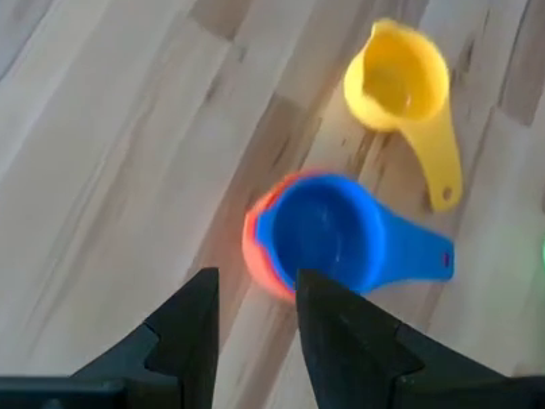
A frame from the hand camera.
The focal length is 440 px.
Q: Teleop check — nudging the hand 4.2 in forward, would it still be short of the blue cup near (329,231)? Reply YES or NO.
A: YES
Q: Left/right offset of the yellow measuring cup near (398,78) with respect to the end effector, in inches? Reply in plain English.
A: The side offset from the fingertips to the yellow measuring cup near (398,78) works out to 5.1 in right.
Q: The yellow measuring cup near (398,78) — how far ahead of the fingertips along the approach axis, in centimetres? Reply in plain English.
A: In the pointing direction, the distance still to close between the jaws and the yellow measuring cup near (398,78) is 26.6 cm.
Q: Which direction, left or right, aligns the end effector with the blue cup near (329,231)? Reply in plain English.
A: To center on the blue cup near (329,231), the arm must translate right.
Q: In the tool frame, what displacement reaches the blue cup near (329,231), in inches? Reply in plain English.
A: The fingertips will meet the blue cup near (329,231) after a gripper-frame move of 2.5 in right, 2.3 in down and 7.1 in forward.
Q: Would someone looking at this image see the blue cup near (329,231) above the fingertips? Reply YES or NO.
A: YES.
